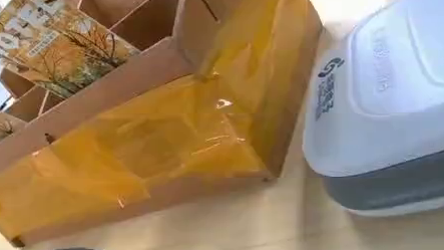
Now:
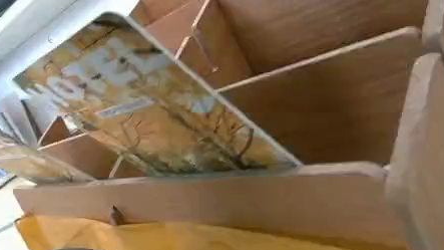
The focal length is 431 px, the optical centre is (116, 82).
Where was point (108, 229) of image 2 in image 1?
[44, 152]
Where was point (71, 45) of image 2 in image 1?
[10, 7]
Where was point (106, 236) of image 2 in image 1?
[42, 161]
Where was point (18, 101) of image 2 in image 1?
out of view
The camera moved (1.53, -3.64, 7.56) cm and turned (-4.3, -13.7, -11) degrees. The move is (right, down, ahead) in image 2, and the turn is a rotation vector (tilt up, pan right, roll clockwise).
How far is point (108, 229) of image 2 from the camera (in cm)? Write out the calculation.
Same point in image 1: (44, 152)
Lens distortion: small
Corrected for the turn = (44, 152) rotated by (4.3, 13.7, 11) degrees = (139, 114)
Disparity in y = 114 - 229 = -115 px
Pixels from centre = 114 - 82 = 32 px
Depth = (focal length * move down - pixels from centre * move ahead) / disparity = (431 * (-3.64) - 32 * 7.56) / (-115) = (-1568.84 - 241.92) / (-115) = -1810.76 / (-115) = 15.7 cm
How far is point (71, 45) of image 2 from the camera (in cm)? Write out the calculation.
Same point in image 1: (10, 7)
Lens distortion: small
Corrected for the turn = (10, 7) rotated by (4.3, 13.7, 11) degrees = (133, -33)
Disparity in y = -33 - 45 = -78 px
Pixels from centre = -33 - 82 = -115 px
Depth = (focal length * move down - pixels from centre * move ahead) / disparity = (431 * (-3.64) - (-115) * 7.56) / (-78) = (-1568.84 - (-869.4)) / (-78) = -699.44 / (-78) = 9.0 cm
